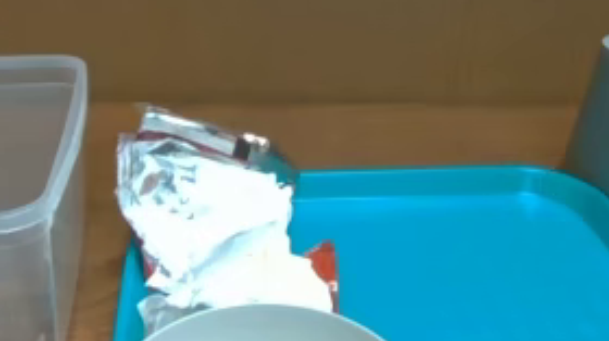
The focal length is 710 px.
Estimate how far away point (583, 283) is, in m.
0.403
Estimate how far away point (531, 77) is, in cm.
62.8
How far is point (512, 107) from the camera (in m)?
0.633
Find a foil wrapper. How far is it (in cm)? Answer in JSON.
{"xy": [207, 181], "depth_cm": 39.1}
